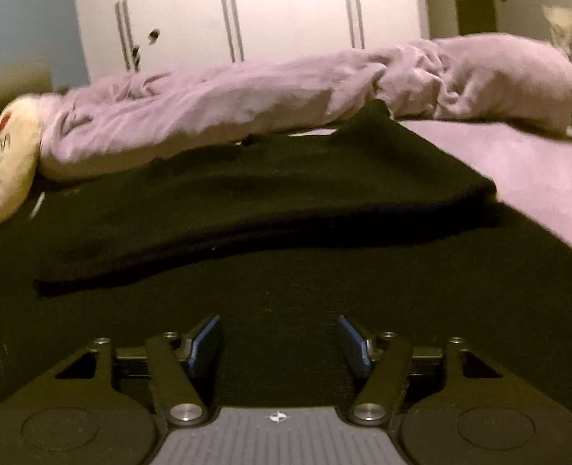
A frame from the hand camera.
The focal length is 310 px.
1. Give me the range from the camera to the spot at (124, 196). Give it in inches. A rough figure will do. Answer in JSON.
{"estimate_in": 13}
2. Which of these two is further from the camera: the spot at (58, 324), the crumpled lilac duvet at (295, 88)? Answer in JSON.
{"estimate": "crumpled lilac duvet at (295, 88)"}
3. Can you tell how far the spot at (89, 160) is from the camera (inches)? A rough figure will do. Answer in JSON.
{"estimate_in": 18}
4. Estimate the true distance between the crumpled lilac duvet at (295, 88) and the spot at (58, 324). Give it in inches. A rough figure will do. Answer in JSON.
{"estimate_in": 18}
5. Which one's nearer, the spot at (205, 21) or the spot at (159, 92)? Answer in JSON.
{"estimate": "spot at (159, 92)"}
